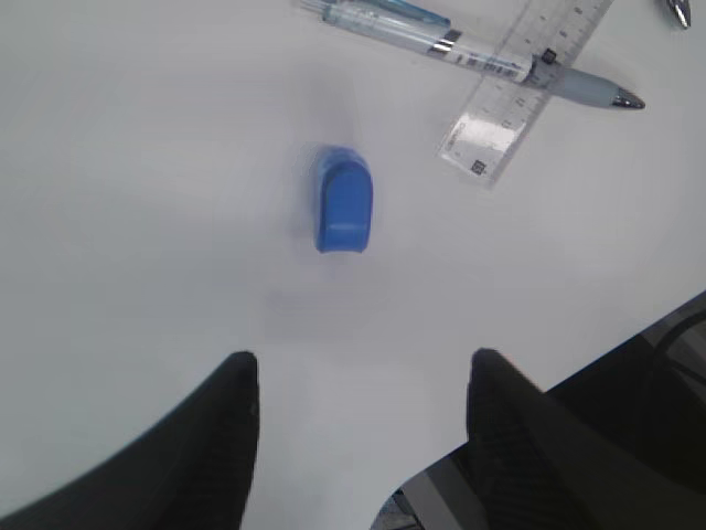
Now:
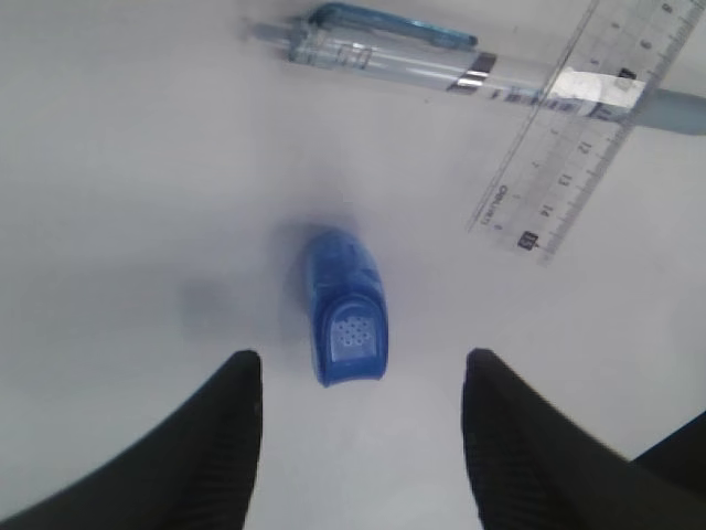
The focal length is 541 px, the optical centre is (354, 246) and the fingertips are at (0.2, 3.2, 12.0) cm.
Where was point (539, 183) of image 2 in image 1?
[488, 125]
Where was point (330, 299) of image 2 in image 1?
[333, 172]
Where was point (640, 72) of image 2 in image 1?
[559, 52]
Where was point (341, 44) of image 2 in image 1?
[358, 11]
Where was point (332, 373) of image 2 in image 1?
[328, 240]
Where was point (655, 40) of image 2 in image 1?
[570, 31]
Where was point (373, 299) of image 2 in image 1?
[364, 174]
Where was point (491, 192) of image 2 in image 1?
[453, 127]
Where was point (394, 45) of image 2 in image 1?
[393, 16]
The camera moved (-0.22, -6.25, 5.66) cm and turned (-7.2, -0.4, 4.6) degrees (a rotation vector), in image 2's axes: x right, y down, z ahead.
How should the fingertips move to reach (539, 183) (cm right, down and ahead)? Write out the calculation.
In image 1: (488, 125)
Lens distortion: small
With the camera's turn undone = (488, 125) rotated by (7.2, 0.4, -4.6) degrees = (484, 40)
Shift in y = 40 - 183 = -143 px
Pixels from centre = 40 - 246 = -206 px
Depth = (focal length · move down - pixels from centre · move ahead) / shift = (541 · (-6.25) - (-206) · 5.66) / (-143) = (-3381.25 - (-1165.96)) / (-143) = -2215.29 / (-143) = 15.5 cm
Right of the camera = (x - centre x) · depth / focal length = (539 - 354) · 15.5 / 541 = 5.3 cm
Down from the camera = (y - centre y) · depth / focal length = (183 - 246) · 15.5 / 541 = -1.8 cm
Offset = (right, down, depth) - fingertips = (5.3, -1.8, 15.5) - (0.2, 3.2, 12.0) = (5.1, -5.0, 3.5) cm
Between the fingers? no
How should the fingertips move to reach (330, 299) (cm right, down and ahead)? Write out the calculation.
In image 1: (333, 172)
Lens distortion: small
With the camera's turn undone = (333, 172) rotated by (7.2, 0.4, -4.6) degrees = (328, 103)
Shift in y = 103 - 299 = -196 px
Pixels from centre = 103 - 246 = -143 px
Depth = (focal length · move down - pixels from centre · move ahead) / shift = (541 · (-6.25) - (-143) · 5.66) / (-196) = (-3381.25 - (-809.38)) / (-196) = -2571.87 / (-196) = 13.1 cm
Right of the camera = (x - centre x) · depth / focal length = (330 - 354) · 13.1 / 541 = -0.6 cm
Down from the camera = (y - centre y) · depth / focal length = (299 - 246) · 13.1 / 541 = 1.3 cm
Offset = (right, down, depth) - fingertips = (-0.6, 1.3, 13.1) - (0.2, 3.2, 12.0) = (-0.8, -1.9, 1.1) cm
Between the fingers? no
